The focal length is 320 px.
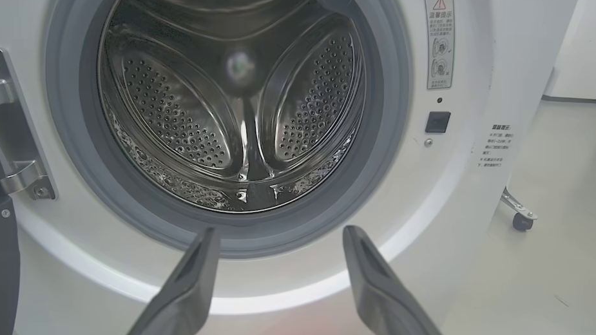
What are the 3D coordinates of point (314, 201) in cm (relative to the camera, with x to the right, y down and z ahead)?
(1.9, 3.9, 35.7)

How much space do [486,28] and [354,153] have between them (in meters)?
0.150

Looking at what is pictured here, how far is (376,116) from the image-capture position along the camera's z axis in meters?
0.312

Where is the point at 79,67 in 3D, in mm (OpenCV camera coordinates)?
(-178, -82, 252)

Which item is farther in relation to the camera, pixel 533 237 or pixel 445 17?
pixel 533 237

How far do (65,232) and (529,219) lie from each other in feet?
3.727

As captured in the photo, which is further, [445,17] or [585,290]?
[585,290]

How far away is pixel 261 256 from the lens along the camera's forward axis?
353 millimetres

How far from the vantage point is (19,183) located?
0.827ft

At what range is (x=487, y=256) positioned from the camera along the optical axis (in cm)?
85.2

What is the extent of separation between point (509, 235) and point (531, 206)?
22.9cm

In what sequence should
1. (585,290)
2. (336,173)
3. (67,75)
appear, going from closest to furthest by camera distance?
(67,75) < (336,173) < (585,290)

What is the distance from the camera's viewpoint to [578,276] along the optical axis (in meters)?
0.795

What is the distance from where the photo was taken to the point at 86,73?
266mm

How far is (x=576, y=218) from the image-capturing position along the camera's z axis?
1029 millimetres

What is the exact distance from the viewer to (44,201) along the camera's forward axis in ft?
0.937

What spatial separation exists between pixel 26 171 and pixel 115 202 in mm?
78

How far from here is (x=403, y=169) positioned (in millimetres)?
334

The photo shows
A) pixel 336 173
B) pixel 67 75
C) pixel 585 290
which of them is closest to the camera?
pixel 67 75

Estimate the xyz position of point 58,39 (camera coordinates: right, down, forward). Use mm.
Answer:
(-185, -100, 239)

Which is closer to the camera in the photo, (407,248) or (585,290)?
(407,248)

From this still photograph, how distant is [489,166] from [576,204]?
1094mm

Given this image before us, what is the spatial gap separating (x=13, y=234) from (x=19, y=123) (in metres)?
0.095
